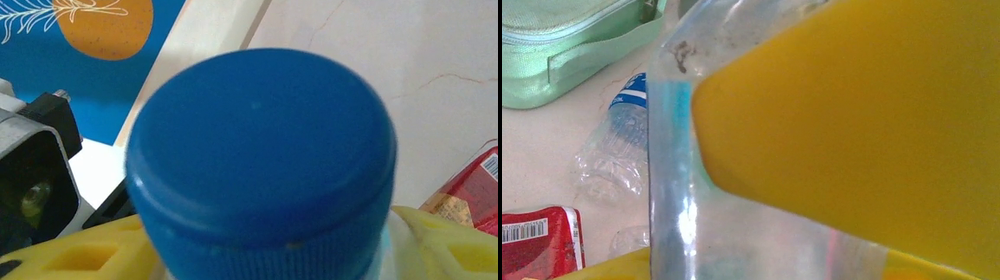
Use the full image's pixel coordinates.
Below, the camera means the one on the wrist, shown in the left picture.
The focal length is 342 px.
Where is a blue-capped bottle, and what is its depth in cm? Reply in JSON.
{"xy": [260, 155], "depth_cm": 5.7}
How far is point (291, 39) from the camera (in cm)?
55.2
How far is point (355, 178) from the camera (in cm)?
5.4
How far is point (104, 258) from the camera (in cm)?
7.1
